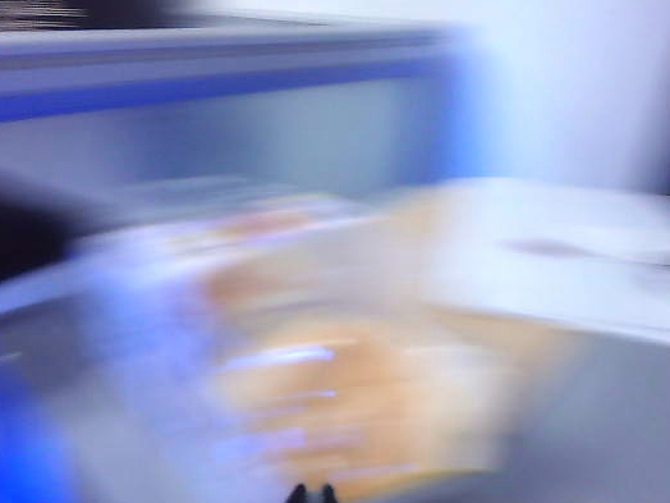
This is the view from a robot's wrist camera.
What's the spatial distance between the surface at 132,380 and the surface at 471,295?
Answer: 15.3 cm
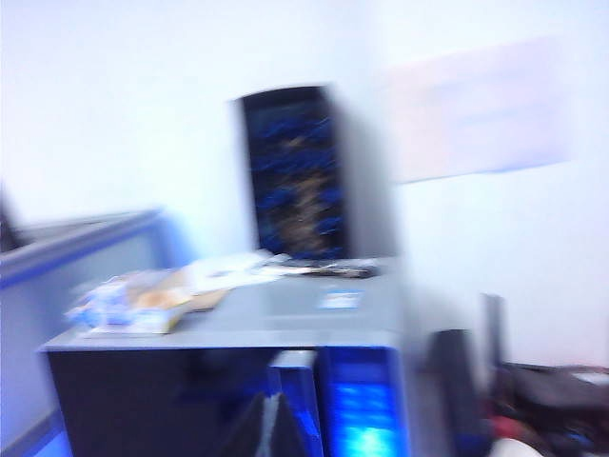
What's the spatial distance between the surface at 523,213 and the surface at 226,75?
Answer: 71.6 cm
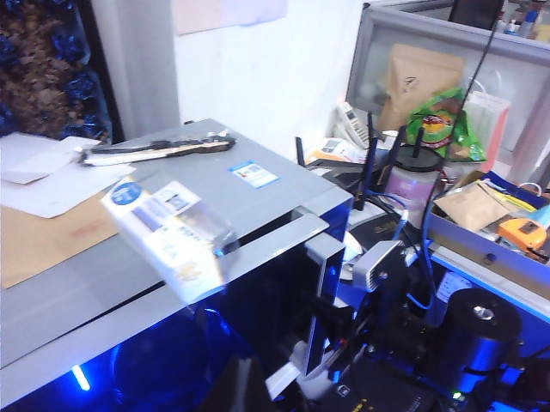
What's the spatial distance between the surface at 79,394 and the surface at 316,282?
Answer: 25.4 cm
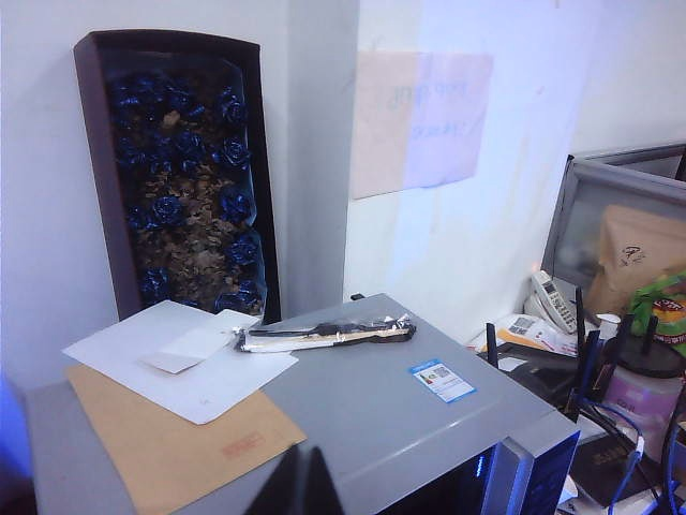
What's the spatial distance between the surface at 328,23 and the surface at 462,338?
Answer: 70.3 cm
